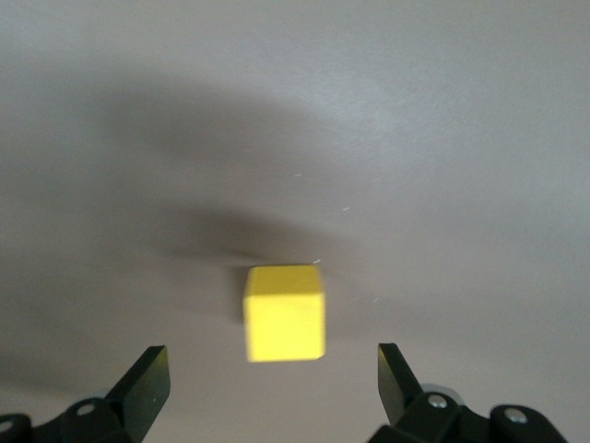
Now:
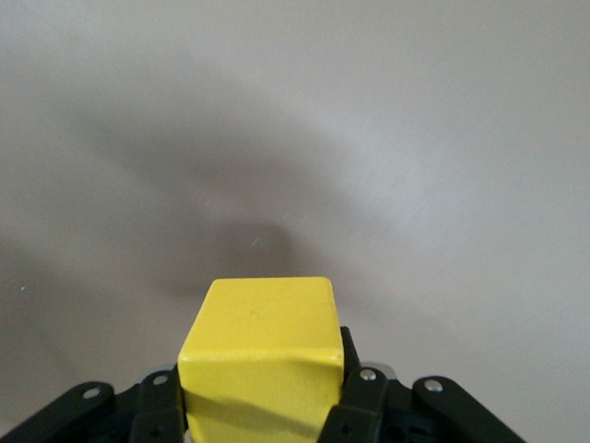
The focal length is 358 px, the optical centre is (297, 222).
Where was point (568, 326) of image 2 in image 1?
[577, 178]
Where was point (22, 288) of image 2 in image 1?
[110, 265]
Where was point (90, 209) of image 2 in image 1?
[149, 182]
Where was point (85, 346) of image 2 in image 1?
[176, 299]
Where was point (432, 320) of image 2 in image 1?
[462, 202]
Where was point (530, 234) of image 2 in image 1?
[533, 106]
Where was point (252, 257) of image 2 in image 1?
[298, 187]
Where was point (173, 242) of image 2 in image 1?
[228, 192]
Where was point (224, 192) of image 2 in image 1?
[261, 136]
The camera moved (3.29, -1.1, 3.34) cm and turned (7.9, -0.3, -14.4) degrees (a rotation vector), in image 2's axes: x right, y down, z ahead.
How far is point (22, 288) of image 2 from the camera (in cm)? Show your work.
Same point in image 1: (110, 265)
Lens distortion: small
Without the rotation = (110, 265) rotated by (-7.9, 0.3, 14.4) degrees = (98, 267)
Parallax in x = 98 - 22 = 76 px
Pixels from centre = 98 - 297 = -199 px
Depth = (focal length · move right - pixels from centre · move ahead) / parallax = (358 · 3.29 - (-199) · 3.34) / 76 = (1177.82 - (-664.66)) / 76 = 1842.48 / 76 = 24.2 cm
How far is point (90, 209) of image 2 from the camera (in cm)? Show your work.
Same point in image 1: (149, 182)
Lens distortion: small
Without the rotation = (149, 182) rotated by (-7.9, 0.3, 14.4) degrees = (161, 196)
Parallax in x = 161 - 90 = 71 px
Pixels from centre = 161 - 297 = -136 px
Depth = (focal length · move right - pixels from centre · move ahead) / parallax = (358 · 3.29 - (-136) · 3.34) / 71 = (1177.82 - (-454.24)) / 71 = 1632.06 / 71 = 23.0 cm
